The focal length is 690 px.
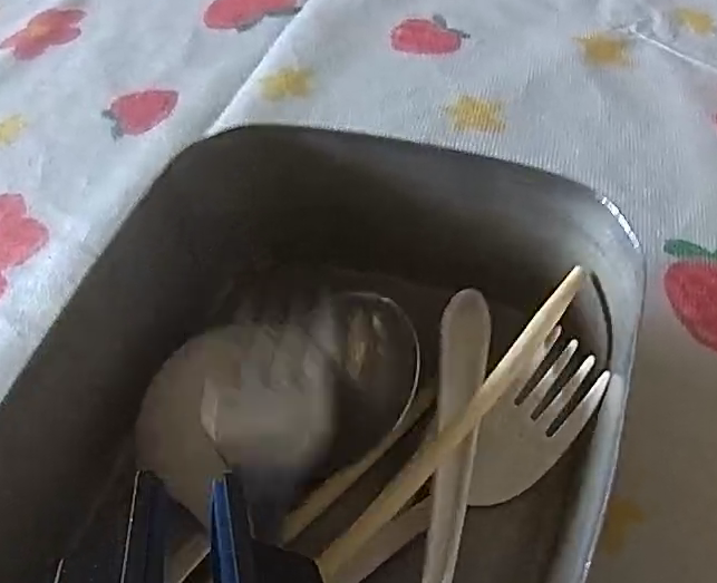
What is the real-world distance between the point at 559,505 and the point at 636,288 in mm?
59

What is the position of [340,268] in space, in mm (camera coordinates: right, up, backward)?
(-5, 7, -211)

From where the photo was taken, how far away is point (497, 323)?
193mm

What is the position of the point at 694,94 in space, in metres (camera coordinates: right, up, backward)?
(0.153, 0.086, -0.271)

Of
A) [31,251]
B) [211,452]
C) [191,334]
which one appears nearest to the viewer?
[211,452]

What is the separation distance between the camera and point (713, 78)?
0.911ft

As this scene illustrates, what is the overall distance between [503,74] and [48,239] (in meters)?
0.20

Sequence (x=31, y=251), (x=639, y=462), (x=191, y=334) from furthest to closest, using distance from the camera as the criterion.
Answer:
(x=31, y=251), (x=191, y=334), (x=639, y=462)

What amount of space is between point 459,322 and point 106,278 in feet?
0.30

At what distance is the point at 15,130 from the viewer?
11.43 inches

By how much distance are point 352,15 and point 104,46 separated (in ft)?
0.43

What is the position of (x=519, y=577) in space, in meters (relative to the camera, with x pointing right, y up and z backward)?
(0.042, -0.068, -0.155)

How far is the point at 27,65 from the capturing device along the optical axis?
1.088ft

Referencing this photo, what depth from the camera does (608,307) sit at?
0.16 m

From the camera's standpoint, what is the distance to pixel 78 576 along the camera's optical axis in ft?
0.28

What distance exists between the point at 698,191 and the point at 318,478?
0.18 metres

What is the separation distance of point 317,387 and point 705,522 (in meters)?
0.11

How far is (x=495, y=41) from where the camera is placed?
300mm

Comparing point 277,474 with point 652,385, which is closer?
point 277,474

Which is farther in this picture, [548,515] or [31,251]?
[31,251]

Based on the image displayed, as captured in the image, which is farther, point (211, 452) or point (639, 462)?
point (639, 462)

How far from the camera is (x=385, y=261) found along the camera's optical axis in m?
0.20

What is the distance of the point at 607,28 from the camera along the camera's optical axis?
0.31 m
